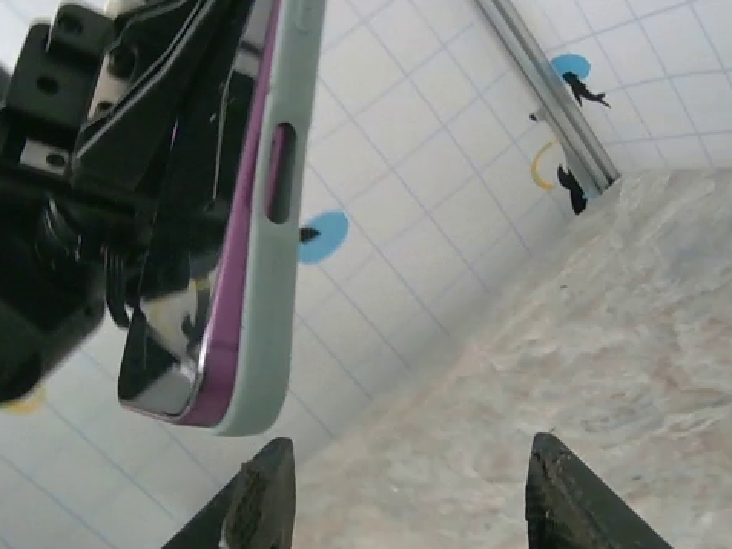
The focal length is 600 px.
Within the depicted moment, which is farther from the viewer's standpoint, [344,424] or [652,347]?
[344,424]

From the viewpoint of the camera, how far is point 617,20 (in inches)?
25.21

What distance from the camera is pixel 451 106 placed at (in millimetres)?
799

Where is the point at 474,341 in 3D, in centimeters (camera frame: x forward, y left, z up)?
(70.5, -12.8, -7.8)

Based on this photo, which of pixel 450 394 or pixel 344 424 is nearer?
pixel 450 394

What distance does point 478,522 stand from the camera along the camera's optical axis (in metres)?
0.474

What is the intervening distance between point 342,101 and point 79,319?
0.530 meters

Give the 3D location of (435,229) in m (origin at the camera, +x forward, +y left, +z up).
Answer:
(0.817, -0.095, 0.062)

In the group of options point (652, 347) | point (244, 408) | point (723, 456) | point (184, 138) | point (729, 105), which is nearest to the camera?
point (244, 408)

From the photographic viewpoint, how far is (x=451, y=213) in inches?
32.27

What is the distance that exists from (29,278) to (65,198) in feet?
0.331

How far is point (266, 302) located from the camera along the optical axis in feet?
0.376

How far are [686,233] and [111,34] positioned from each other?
56.2cm

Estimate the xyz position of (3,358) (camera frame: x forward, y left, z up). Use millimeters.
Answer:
(293, 171, -39)

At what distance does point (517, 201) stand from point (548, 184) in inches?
2.16

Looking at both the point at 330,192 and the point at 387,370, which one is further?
the point at 387,370

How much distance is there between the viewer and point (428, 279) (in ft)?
2.702

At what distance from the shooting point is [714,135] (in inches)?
25.25

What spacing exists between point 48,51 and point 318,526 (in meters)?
0.528

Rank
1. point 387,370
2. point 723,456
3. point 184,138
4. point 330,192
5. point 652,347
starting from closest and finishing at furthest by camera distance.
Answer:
1. point 184,138
2. point 723,456
3. point 652,347
4. point 330,192
5. point 387,370

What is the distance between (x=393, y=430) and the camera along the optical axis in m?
0.670

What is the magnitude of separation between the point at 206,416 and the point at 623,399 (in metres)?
0.433

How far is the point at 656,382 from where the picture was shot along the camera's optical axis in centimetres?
46.0
